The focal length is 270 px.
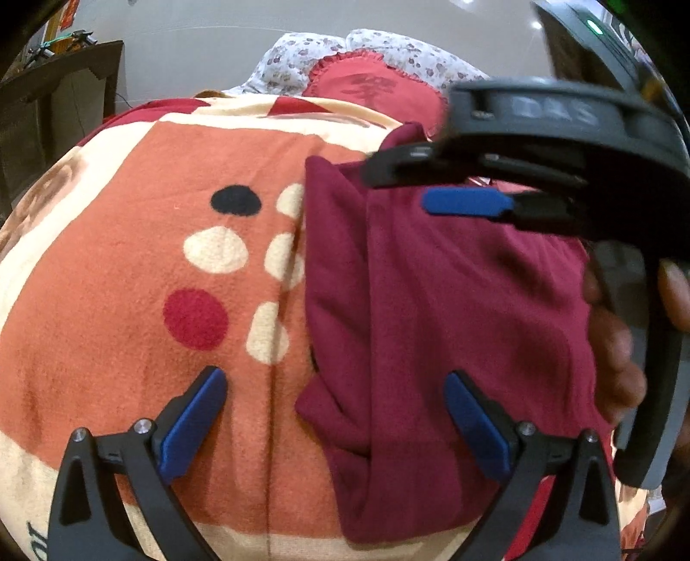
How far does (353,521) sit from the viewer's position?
8.1 cm

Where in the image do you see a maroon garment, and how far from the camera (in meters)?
(431, 302), 0.125 meters

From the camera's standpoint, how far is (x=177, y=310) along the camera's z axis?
0.342 feet

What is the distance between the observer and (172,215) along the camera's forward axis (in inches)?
5.15

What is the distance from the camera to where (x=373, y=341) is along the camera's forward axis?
10.7 centimetres

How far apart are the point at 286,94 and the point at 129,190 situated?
2.358ft

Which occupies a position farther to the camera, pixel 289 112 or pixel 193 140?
pixel 289 112

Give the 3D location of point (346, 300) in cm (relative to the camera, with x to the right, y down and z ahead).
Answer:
(0.6, 0.3, 11.9)

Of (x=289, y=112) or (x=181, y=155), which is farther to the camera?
(x=289, y=112)

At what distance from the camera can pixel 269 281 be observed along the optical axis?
0.127 meters

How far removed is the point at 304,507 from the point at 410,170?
0.145 m

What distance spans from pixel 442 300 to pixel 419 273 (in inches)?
0.73

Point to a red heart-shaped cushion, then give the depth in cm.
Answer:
(371,86), 49.1 cm

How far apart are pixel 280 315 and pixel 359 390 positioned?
5.1 centimetres

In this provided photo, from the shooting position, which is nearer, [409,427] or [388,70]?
[409,427]

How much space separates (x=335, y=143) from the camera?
0.207 m

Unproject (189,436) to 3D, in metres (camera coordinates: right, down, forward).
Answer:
(-0.048, 0.046, 0.068)

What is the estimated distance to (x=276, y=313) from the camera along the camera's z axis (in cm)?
12.1

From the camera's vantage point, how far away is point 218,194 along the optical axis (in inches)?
5.90
